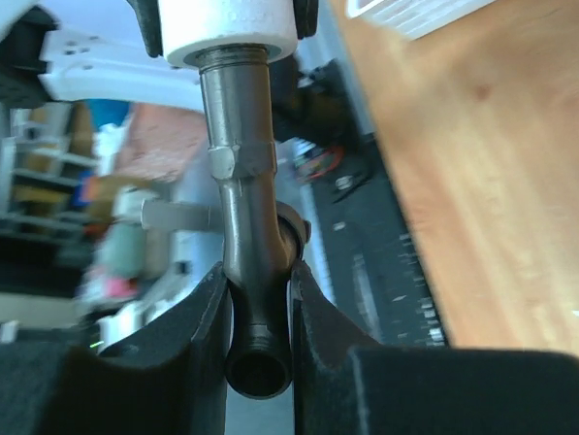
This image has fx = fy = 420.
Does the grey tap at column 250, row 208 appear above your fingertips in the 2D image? Yes.
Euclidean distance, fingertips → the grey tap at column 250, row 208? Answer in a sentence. From the end effector fingertips to the grey tap at column 250, row 208 it is 4.1 centimeters.
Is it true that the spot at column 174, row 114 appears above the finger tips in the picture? Yes.
